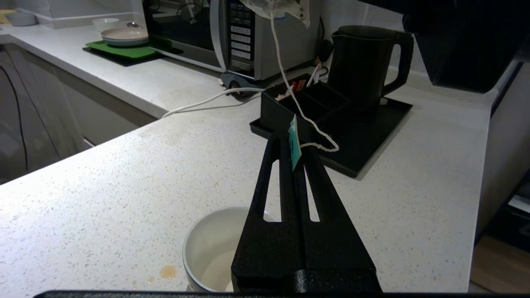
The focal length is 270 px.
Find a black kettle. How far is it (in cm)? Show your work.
Position in the image: (365, 42)
Edges: (364, 115), (374, 27)
Size in pixels = sqrt((374 - 364)^2 + (115 - 27)^2) = 89 px
Real size: about 18.6 cm
Distance = focal length * real size / size in pixels = 270 * 18.6 / 89 = 56.4 cm
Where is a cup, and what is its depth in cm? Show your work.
Position in the image: (100, 23)
Edges: (95, 26), (118, 23)
Size in pixels = sqrt((118 - 95)^2 + (26 - 23)^2) = 23 px
Real size: about 10.1 cm
Distance = focal length * real size / size in pixels = 270 * 10.1 / 23 = 118.6 cm
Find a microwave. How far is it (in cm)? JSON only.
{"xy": [210, 33], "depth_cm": 74.2}
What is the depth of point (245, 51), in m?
0.695
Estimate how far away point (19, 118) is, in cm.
120.4
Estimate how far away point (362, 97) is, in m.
0.594
